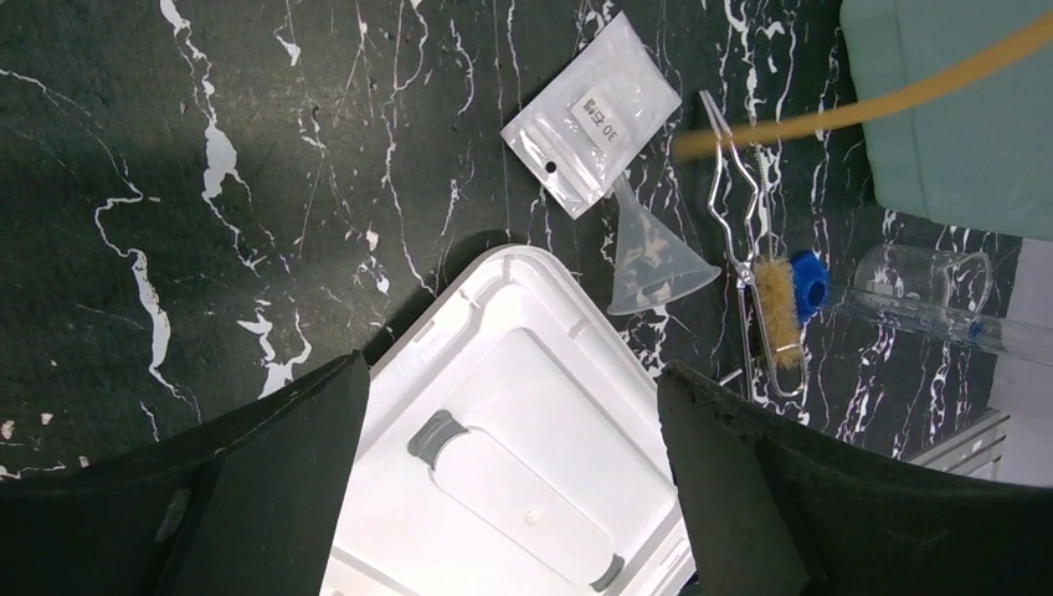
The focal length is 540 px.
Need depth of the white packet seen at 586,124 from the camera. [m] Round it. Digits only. 0.26
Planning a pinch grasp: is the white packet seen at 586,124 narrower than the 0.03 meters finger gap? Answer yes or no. No
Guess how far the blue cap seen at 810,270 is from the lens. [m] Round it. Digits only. 0.39
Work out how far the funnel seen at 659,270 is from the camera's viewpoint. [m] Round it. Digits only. 0.33
